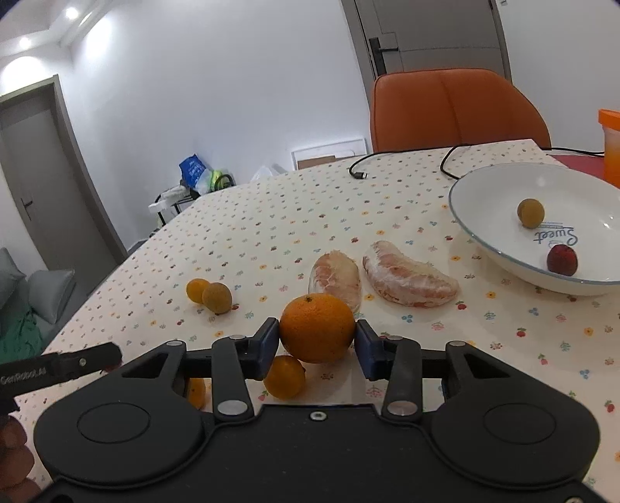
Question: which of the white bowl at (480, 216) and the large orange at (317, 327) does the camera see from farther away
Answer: white bowl

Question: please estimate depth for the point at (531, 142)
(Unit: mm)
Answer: 404

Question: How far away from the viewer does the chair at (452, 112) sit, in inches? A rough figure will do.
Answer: 23

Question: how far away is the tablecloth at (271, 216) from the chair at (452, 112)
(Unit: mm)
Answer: 528

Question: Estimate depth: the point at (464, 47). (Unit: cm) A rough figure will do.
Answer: 116

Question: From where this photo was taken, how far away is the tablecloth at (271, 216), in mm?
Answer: 386

